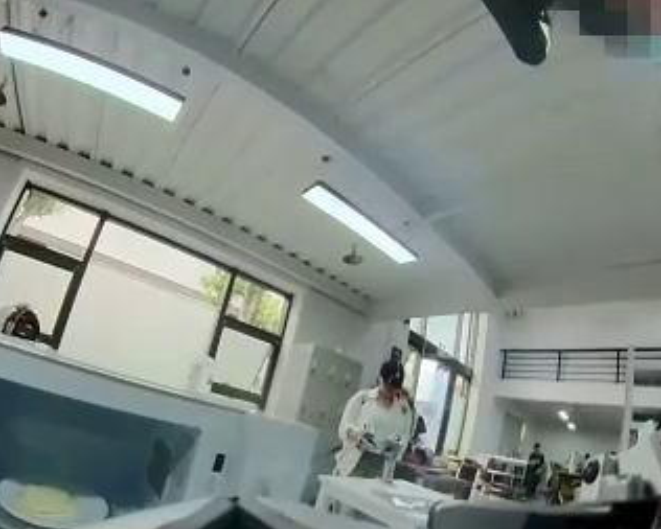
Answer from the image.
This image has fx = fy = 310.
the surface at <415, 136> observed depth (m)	2.10
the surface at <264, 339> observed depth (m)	3.59
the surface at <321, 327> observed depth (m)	4.04
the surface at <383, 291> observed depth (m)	4.42
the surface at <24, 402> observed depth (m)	0.30
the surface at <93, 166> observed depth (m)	2.44
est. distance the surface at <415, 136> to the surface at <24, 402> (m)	2.30
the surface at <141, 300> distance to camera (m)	2.74
